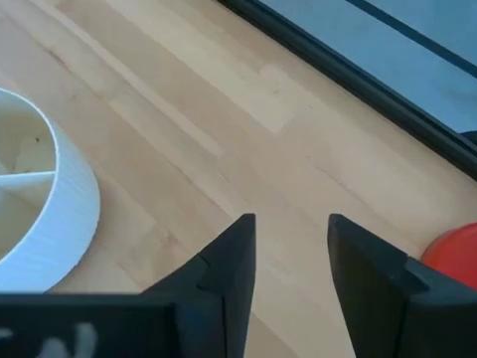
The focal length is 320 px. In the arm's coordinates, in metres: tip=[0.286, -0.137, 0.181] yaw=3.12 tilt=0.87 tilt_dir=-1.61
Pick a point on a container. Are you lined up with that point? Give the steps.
Container: pixel (7, 199)
Spot straight below the gripper: (271, 310)
Gap right in the image ≈ -0.185 m
Gap up in the image ≈ 0.057 m
Image right, in the arm's axes = (cos(yaw), sin(yaw)) = (cos(3.12), sin(3.12)) = (-1.000, 0.022)
Image up, in the arm's axes = (-sin(yaw), cos(yaw)) = (-0.022, -1.000)
Move = gap right × image right + gap up × image up = -0.185 × (-1.000, 0.022) + 0.057 × (-0.022, -1.000) = (0.184, -0.061) m
Target = tip + move = (0.286, -0.137) + (0.184, -0.061) = (0.470, -0.198) m
Distance to move = √(0.184² + (-0.061)²) = 0.194 m
Lined up (within 0.02 m)? 0.194 ≥ 0.02, so no
